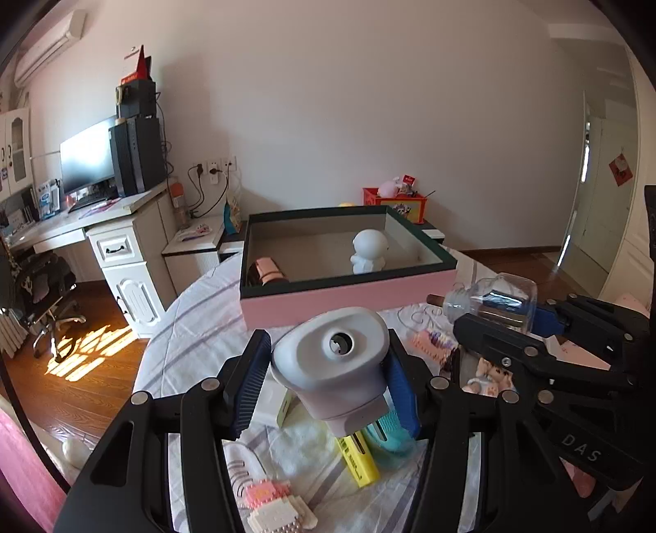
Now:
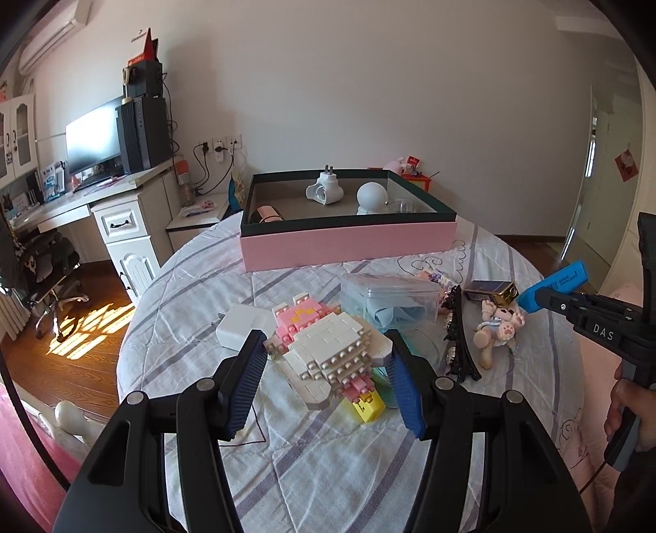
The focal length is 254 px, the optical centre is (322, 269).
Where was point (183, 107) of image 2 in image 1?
[177, 127]
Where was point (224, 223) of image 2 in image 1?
[222, 268]
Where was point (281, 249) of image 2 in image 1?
[281, 310]
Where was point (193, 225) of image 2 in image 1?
[189, 250]
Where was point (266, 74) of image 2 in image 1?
[260, 93]
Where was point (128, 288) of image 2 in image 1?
[125, 312]
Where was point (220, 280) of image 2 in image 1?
[222, 340]
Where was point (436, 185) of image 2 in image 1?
[432, 203]
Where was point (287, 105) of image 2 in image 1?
[281, 126]
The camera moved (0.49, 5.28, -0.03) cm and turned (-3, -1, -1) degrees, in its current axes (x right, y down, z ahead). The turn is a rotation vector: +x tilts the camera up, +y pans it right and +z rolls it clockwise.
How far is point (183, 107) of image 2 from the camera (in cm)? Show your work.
Match in image 1: (177, 127)
Lens distortion: too large to triangulate
Depth ≈ 104.6 cm
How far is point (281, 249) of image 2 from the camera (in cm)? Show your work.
Match in image 1: (281, 310)
Lens distortion: small
With the camera's turn undone = (281, 310) rotated by (3, 1, 1) degrees = (285, 296)
Disparity in y = 296 − 249 = 47 px
Pixels from centre = 296 − 269 = 27 px
Depth = (focal length × move down − pixels from centre × move ahead) ÷ disparity = (254 × 5.28 − 27 × (-0.03)) ÷ 47 = (1341.12 − (-0.81)) ÷ 47 = 1341.93 ÷ 47 = 28.6 cm
